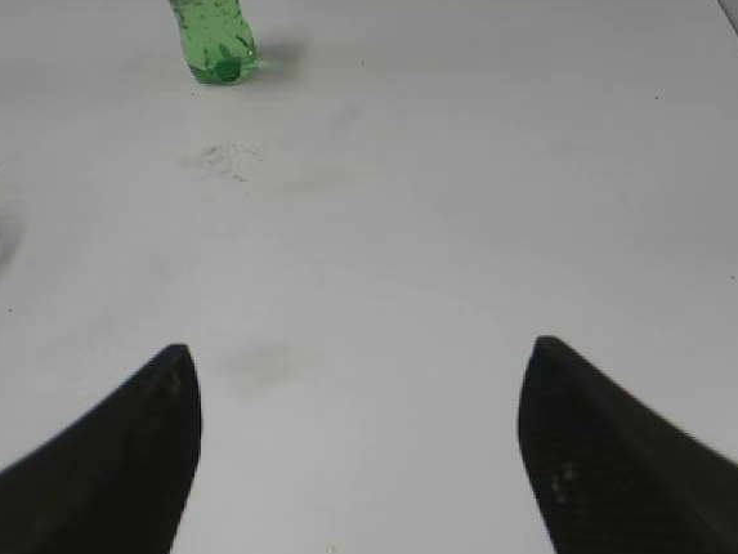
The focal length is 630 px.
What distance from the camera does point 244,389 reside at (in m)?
0.369

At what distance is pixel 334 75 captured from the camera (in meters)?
0.533

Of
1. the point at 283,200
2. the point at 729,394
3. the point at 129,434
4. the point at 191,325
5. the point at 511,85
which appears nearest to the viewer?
the point at 129,434

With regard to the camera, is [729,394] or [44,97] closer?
[729,394]

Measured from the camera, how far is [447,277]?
15.98 inches

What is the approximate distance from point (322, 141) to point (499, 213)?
0.150 m

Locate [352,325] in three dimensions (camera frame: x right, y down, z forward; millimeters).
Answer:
(-10, 30, 390)

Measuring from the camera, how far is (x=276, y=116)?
507 millimetres

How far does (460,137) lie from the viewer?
481 mm

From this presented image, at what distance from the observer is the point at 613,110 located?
1.599 feet

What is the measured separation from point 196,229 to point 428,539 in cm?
25.5

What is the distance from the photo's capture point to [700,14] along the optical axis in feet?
1.804

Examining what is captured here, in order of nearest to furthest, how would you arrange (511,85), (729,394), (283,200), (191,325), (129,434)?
1. (129,434)
2. (729,394)
3. (191,325)
4. (283,200)
5. (511,85)

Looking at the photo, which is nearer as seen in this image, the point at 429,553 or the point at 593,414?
the point at 593,414

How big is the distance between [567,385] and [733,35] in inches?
21.85

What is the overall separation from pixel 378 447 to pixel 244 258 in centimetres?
16.0

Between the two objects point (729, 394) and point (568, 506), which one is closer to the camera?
point (568, 506)

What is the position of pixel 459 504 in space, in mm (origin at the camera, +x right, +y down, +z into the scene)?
(46, 115, 325)

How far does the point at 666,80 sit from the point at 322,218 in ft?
0.982

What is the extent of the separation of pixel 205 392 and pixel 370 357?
98 mm

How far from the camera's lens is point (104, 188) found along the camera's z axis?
472 mm

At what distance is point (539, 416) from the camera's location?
0.113 meters

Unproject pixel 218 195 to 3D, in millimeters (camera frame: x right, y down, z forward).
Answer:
(-110, -60, 461)
